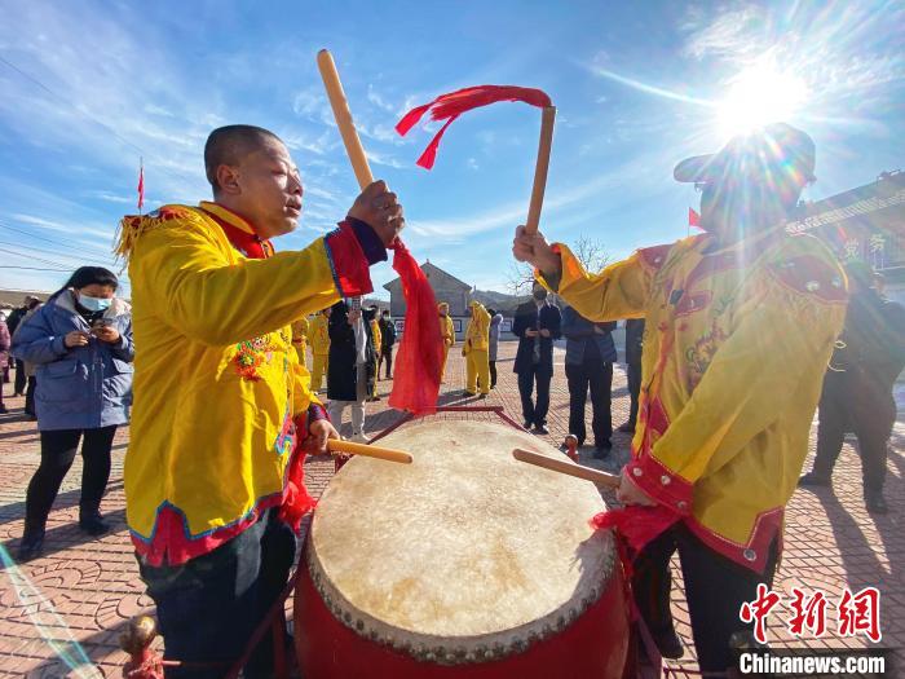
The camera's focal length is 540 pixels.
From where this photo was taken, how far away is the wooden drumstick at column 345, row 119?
About 122.7 centimetres
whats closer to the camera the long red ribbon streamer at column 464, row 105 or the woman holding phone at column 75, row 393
The long red ribbon streamer
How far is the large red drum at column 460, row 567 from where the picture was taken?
About 129.9 centimetres
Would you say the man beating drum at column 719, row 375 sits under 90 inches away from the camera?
Yes
